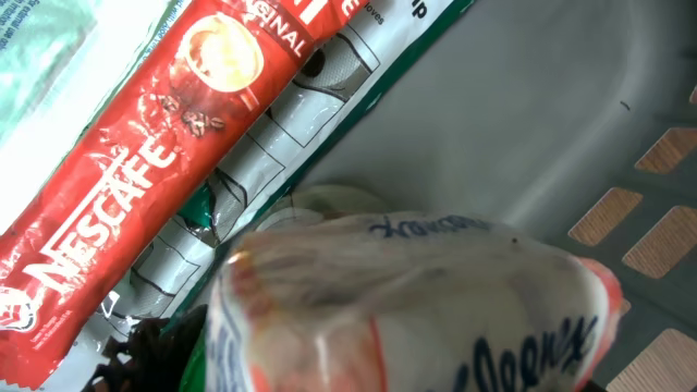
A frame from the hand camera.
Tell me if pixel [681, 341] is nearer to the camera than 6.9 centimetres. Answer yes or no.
no

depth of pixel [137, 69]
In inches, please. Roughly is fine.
Pixel [137, 69] sits about 3 inches away.

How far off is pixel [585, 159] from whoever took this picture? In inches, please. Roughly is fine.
Depth: 6 inches.

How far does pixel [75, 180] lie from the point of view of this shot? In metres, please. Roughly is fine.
That's 0.08 metres.

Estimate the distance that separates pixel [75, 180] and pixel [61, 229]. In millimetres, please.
Looks like 13 millimetres.

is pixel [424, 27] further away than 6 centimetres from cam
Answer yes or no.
yes

